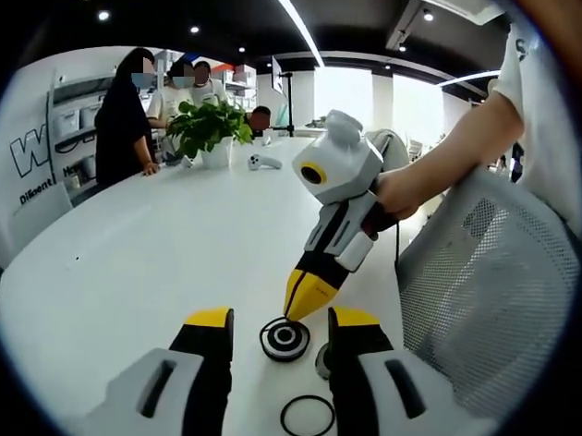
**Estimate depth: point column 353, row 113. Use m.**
4.568

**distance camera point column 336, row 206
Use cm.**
20.6

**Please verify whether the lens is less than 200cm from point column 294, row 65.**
nope

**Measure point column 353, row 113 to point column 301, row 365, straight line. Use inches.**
220.5

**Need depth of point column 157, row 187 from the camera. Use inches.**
23.4

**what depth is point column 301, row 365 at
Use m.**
0.141

